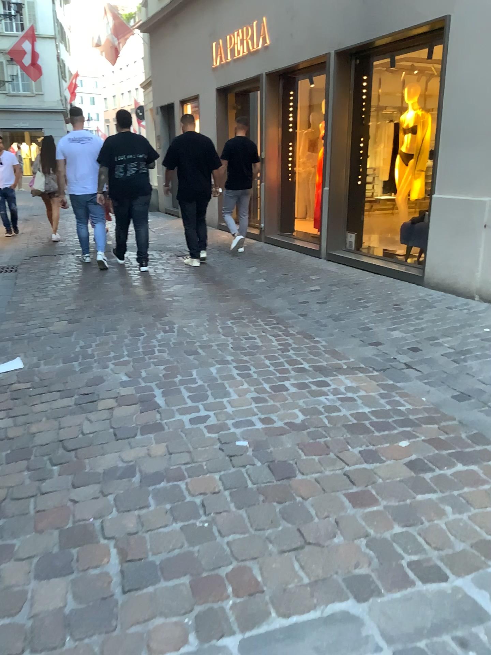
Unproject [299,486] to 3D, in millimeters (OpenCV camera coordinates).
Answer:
(207, 626, 2053)

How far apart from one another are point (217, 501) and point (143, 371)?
142 cm

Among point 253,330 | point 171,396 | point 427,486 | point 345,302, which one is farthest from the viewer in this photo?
point 345,302

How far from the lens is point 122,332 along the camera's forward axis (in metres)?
4.00

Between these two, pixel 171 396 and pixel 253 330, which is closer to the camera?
pixel 171 396

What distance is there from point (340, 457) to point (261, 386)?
0.83 m

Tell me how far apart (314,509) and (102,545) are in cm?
73

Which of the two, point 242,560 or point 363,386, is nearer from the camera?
point 242,560

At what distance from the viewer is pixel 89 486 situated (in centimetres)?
208

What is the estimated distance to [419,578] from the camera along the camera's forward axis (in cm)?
162

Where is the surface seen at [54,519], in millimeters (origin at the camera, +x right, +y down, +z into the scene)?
(-665, 694, 1894)

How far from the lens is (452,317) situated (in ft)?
14.3

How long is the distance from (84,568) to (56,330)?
2.73m

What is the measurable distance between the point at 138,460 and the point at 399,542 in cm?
107

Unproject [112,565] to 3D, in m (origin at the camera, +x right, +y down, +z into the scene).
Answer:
(-0.40, 0.75, 1.67)

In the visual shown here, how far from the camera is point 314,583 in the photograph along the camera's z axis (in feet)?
5.21

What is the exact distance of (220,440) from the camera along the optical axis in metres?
2.40

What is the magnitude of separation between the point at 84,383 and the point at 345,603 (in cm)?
201

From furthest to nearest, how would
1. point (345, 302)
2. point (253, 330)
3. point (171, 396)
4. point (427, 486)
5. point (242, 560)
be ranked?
point (345, 302), point (253, 330), point (171, 396), point (427, 486), point (242, 560)

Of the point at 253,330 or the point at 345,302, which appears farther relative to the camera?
the point at 345,302

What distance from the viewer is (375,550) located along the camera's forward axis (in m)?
1.73

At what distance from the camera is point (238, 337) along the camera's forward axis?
3.87m

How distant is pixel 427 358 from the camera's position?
3.53 m
